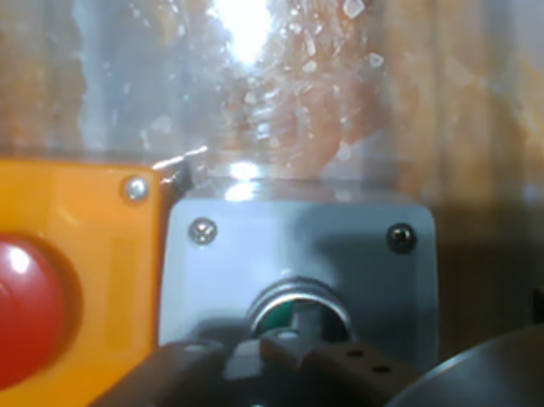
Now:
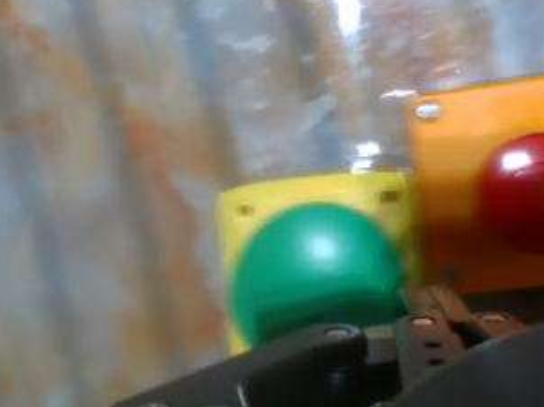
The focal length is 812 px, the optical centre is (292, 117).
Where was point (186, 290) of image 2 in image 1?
out of view
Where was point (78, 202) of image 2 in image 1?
out of view
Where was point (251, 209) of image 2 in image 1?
out of view
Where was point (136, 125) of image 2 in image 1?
out of view
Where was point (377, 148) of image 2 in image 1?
out of view
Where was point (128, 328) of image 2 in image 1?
out of view
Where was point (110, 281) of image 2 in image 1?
out of view
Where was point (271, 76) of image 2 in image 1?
out of view
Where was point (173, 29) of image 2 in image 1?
out of view
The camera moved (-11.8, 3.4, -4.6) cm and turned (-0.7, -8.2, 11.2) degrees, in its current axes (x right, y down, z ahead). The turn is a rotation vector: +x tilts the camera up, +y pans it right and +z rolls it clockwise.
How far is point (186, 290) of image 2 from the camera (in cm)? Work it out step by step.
In image 1: out of view, so can't triangulate
Depth by eye: about 36.4 cm
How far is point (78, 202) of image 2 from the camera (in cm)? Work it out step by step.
In image 1: out of view, so can't triangulate
Depth by eye: about 36.7 cm
